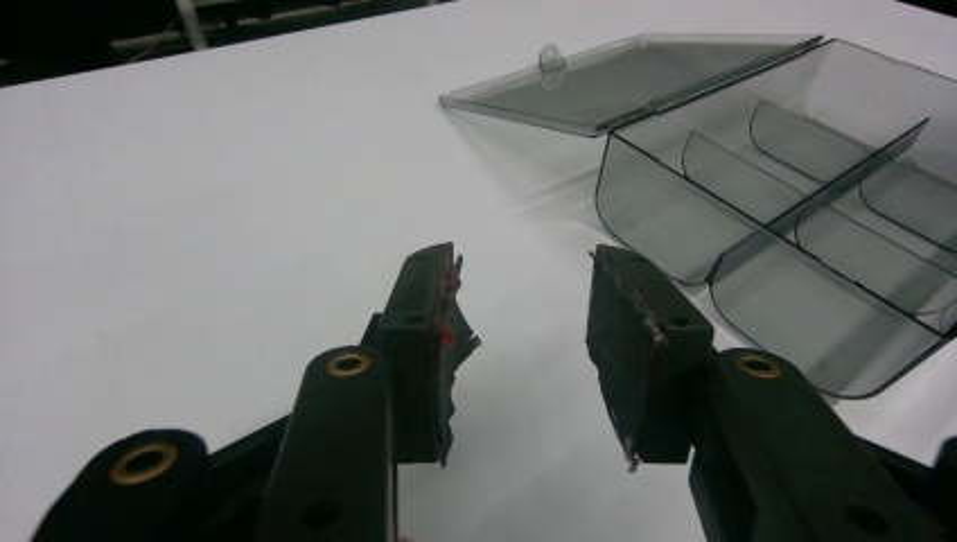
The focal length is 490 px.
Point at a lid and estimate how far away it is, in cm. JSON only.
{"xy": [585, 93], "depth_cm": 29.9}
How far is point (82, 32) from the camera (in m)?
1.223
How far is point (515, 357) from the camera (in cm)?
17.0
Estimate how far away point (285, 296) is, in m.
0.185
